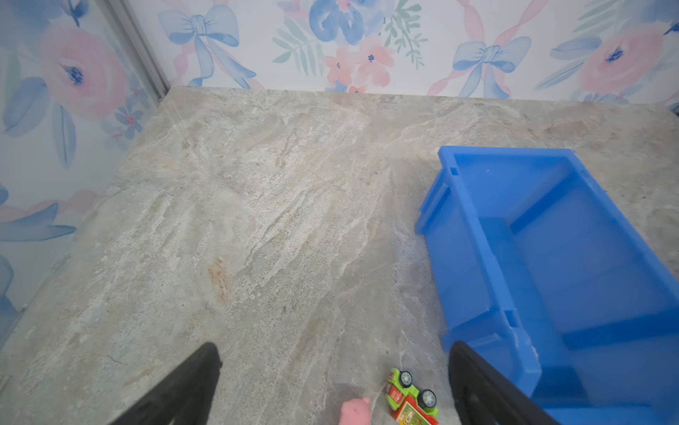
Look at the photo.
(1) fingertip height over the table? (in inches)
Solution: 6.9
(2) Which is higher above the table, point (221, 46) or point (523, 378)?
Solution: point (523, 378)
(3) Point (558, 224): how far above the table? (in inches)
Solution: 2.4
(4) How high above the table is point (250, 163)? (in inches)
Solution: 0.0
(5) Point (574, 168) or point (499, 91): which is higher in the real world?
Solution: point (574, 168)
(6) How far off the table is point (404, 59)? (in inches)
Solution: 2.1
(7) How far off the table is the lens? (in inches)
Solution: 11.1
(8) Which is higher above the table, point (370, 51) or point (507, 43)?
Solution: point (507, 43)
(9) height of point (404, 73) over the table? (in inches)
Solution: 1.2
